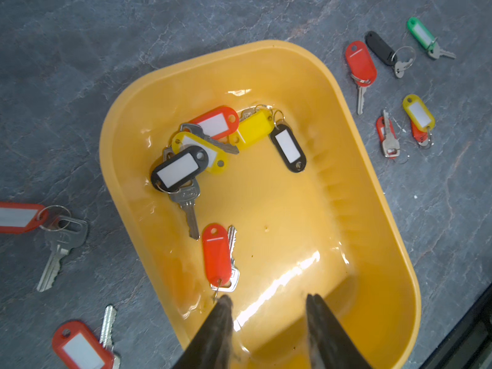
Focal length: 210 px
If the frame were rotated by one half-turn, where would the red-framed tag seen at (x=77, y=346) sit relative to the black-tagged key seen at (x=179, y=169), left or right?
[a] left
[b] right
[b] right
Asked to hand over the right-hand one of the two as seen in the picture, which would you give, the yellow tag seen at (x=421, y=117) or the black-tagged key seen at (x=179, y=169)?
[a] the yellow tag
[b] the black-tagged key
[a] the yellow tag
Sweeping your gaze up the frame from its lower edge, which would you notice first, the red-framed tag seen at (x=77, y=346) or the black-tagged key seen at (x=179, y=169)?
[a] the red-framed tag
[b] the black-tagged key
[a] the red-framed tag
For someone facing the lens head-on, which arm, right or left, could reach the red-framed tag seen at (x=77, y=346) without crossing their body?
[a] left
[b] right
[b] right
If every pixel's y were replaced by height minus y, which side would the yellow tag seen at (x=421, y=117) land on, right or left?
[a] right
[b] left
[a] right
